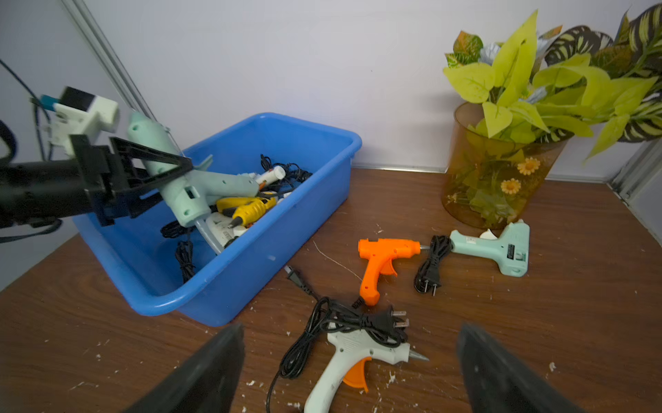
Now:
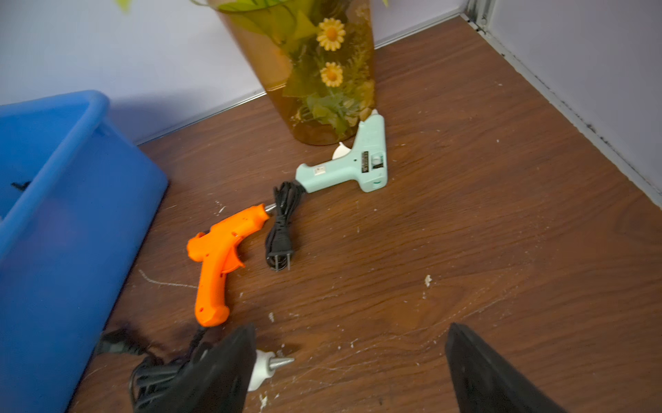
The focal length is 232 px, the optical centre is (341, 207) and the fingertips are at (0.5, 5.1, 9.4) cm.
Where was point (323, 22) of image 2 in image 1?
[529, 158]
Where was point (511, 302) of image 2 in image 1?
out of view
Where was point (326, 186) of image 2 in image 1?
[470, 254]
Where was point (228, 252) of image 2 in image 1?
[387, 261]
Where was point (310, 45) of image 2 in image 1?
[497, 162]
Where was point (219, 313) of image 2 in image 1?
[376, 296]
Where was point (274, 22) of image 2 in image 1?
[497, 146]
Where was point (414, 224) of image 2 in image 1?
[544, 317]
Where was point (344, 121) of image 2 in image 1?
[493, 216]
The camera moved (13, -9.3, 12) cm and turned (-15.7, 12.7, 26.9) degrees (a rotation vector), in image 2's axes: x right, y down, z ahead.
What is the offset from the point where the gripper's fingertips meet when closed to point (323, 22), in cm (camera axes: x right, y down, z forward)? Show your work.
In image 1: (529, 158)
Lens distortion: small
Corrected for the turn = (529, 158) rotated by (15.7, -12.7, -26.9) degrees = (422, 27)
Disparity in x = 422 − 323 = 99 px
Pixels from centre = 422 − 341 = 81 px
Depth = (focal length × move right − pixels from centre × move ahead) / disparity = (232 × 13 − 81 × 12) / 99 = (3016 − 972) / 99 = 2044 / 99 = 20.6 cm
Right of the camera ≈ -1.7 cm
Down from the camera ≈ -15.4 cm
Offset = (right, down, depth) − fingertips = (-1.7, -15.4, 20.6) − (0.5, 5.1, 9.4) = (-2.2, -20.5, 11.2) cm
Between the fingers? no
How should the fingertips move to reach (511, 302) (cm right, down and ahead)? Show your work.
In image 1: out of view, so can't triangulate
Depth ≈ 21.1 cm
Right of the camera ≈ 15.4 cm
Down from the camera ≈ 8.0 cm
Offset = (right, down, depth) − fingertips = (15.4, 8.0, 21.1) − (0.5, 5.1, 9.4) = (14.9, 2.9, 11.7) cm
Between the fingers? no
